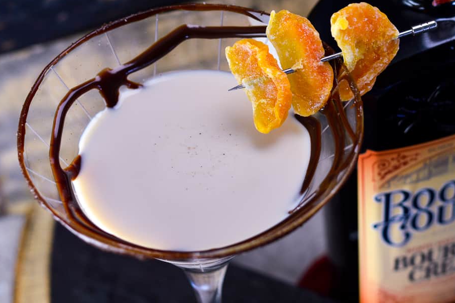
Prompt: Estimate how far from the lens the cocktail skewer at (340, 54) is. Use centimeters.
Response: 34.4 cm

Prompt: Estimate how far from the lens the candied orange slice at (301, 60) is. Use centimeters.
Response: 33.6 cm

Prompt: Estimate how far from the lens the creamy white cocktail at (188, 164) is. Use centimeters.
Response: 34.7 cm

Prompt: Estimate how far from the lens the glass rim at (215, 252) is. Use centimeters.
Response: 31.5 cm

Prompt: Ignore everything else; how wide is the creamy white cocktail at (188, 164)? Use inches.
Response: 2.9 in

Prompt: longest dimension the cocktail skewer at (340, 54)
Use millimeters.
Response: 72 mm

